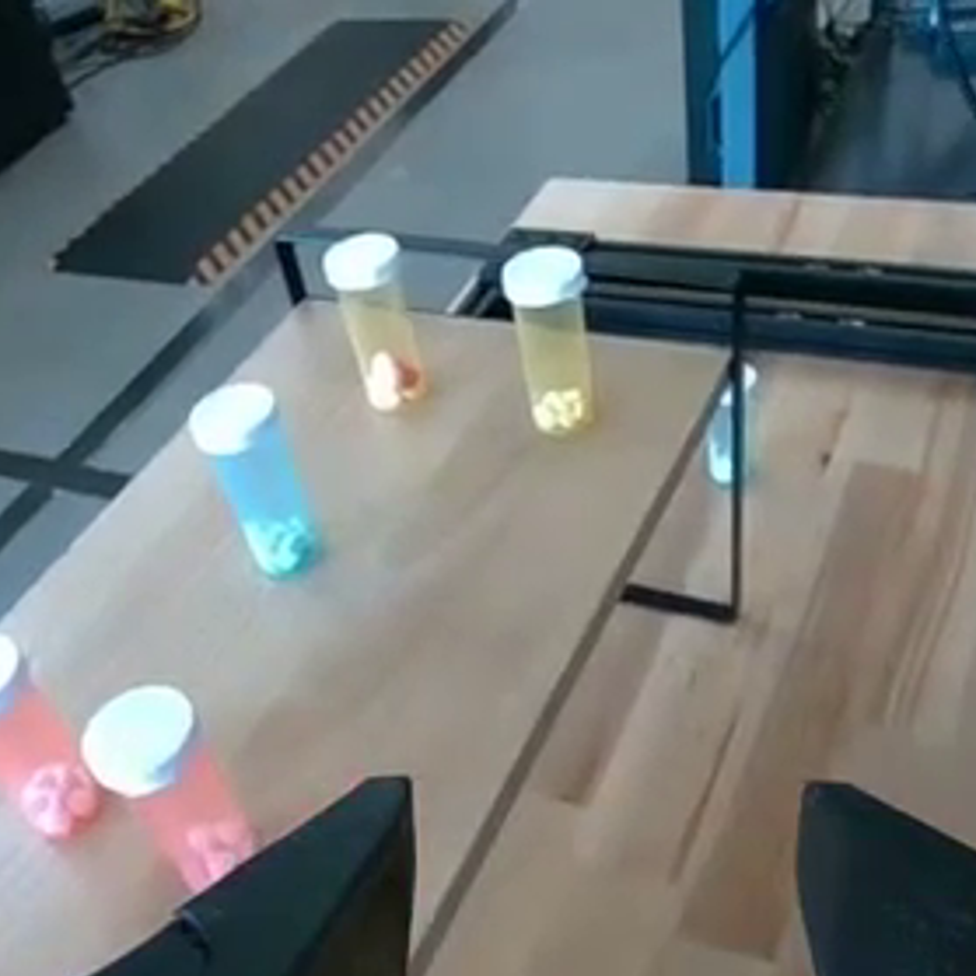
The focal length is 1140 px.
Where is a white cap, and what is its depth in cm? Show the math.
Position in the image: (141, 732)
Opposite edges: (112, 790), (164, 686)
Apparent size = sqrt((164 - 112)^2 + (790 - 686)^2) = 116 px
Real size: about 2.7 cm
Distance from the camera = focal length * real size / apparent size = 1140 * 2.7 / 116 = 26.5 cm
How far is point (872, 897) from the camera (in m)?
0.089
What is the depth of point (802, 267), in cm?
68.6
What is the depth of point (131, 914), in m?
0.300
